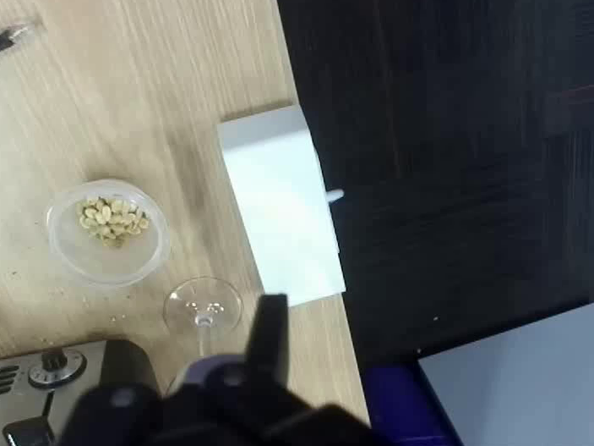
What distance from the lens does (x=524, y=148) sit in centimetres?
143.8

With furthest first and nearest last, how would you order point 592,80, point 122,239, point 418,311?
point 418,311 → point 592,80 → point 122,239

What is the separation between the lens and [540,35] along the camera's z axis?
4.355 feet

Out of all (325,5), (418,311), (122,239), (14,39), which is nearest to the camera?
(14,39)

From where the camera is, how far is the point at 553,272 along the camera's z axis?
63.20 inches

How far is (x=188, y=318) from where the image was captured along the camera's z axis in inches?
25.63

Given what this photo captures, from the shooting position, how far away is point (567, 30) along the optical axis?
1332 millimetres

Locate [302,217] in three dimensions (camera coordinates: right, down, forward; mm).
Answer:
(6, -4, 548)

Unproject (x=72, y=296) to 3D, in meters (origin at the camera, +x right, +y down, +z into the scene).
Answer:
(-0.216, 0.072, 0.618)

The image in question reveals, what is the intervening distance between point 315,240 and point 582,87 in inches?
43.33

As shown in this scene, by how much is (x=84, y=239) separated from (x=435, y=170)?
1014mm

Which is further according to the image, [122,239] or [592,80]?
[592,80]

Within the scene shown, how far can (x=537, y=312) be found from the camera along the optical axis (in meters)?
1.653

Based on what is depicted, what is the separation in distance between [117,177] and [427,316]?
1175mm

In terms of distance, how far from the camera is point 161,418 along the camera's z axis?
0.110 m

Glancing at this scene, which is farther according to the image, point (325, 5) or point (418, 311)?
point (418, 311)

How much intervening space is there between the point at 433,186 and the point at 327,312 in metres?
0.842

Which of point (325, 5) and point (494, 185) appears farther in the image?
point (494, 185)

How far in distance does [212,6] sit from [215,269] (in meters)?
0.250

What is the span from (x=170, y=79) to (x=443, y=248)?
1102mm

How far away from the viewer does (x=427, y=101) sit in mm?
1354

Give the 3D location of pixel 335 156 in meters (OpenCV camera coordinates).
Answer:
(0.085, -0.145, 1.371)

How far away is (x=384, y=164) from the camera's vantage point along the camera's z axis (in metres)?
1.399
